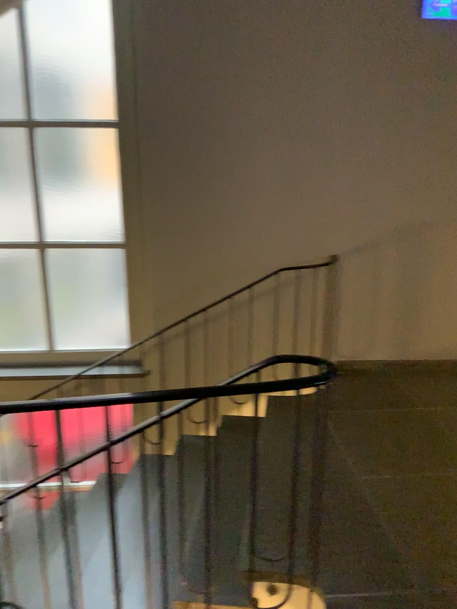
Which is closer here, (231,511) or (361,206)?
(231,511)

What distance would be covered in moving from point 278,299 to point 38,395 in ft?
6.83

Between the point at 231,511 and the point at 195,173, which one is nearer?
the point at 231,511

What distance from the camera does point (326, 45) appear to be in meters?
3.39

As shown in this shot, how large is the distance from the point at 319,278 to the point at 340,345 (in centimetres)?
56

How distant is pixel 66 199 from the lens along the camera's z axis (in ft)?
12.4

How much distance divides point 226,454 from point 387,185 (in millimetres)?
2196

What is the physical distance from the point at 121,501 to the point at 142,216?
1920mm

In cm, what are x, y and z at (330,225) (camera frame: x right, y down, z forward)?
(76, -53, 370)

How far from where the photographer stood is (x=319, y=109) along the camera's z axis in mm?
3496

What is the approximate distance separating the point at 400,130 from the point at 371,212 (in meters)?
0.59

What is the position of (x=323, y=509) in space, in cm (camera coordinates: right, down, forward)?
(44, 97, 232)

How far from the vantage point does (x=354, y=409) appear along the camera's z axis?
10.8ft

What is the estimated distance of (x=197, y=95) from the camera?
11.2ft

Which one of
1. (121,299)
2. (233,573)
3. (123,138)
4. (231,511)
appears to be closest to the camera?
(233,573)

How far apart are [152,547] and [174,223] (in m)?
2.11

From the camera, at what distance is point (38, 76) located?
356cm

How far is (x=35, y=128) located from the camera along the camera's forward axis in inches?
143

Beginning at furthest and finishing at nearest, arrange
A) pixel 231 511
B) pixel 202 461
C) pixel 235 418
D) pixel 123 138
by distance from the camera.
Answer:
pixel 123 138, pixel 235 418, pixel 202 461, pixel 231 511

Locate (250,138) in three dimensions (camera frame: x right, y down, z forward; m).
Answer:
(0.16, -1.11, 3.52)

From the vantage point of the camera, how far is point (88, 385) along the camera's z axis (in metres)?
3.96

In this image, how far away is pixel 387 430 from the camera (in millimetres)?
3021

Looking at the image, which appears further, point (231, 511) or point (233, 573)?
point (231, 511)
